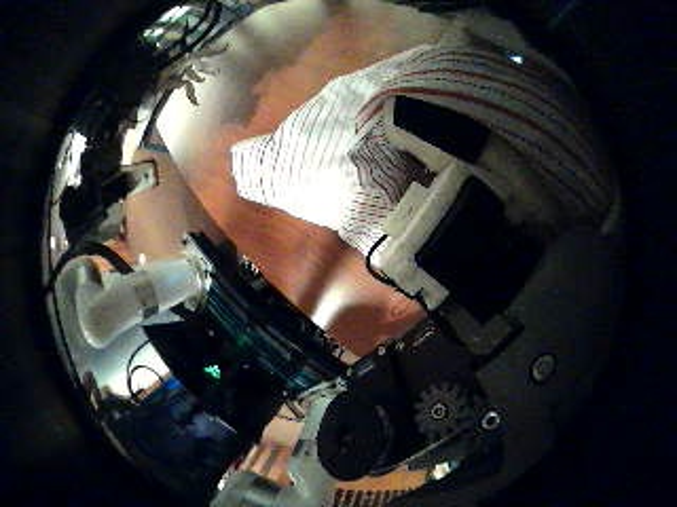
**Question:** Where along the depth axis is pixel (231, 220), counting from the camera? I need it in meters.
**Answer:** It's about 0.197 meters away.

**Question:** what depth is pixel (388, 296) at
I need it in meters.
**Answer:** Around 0.165 meters.

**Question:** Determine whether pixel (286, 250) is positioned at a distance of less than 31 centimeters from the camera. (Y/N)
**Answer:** Y.

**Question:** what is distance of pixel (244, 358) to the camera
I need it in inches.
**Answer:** Looks like 13.0 inches.

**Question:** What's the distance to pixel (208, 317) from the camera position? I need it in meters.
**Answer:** It's about 0.337 meters away.

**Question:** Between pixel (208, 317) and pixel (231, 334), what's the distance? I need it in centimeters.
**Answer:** Roughly 8.9 centimeters in a straight line.

